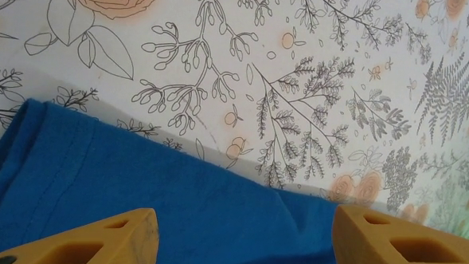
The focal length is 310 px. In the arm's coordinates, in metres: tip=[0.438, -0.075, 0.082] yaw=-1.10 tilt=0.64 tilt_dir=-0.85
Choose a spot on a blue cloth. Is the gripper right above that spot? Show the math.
Blue cloth: pixel (65, 171)
Going straight down, the gripper lands at: (166, 152)
Error right in the image: about -0.040 m
Error up in the image: about 0.005 m (measured in the arm's xy plane; from this camera angle, the point appears below the landing spot)
Image right, in the arm's axes = (cos(yaw), sin(yaw)) = (cos(-1.10), sin(-1.10)) = (0.454, -0.891)
Image up, in the arm's axes = (-sin(yaw), cos(yaw)) = (0.891, 0.454)
Move = error right * image right + error up * image up = -0.040 * (0.454, -0.891) + 0.005 * (0.891, 0.454) = (-0.014, 0.038) m
New position = tip + move = (0.438, -0.075) + (-0.014, 0.038) = (0.424, -0.037) m
Length of the move = sqrt((-0.014)^2 + 0.038^2) = 0.040 m
Lined up (within 0.02 m)? 0.040 >= 0.02, so no
